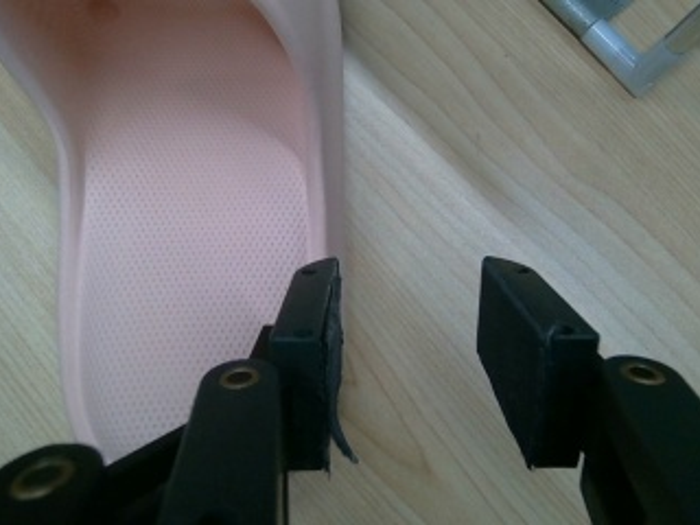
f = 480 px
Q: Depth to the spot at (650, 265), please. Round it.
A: about 18 cm
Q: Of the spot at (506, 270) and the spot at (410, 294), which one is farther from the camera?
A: the spot at (410, 294)
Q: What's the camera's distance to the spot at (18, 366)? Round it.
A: about 17 cm
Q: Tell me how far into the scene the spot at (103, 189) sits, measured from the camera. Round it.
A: about 15 cm
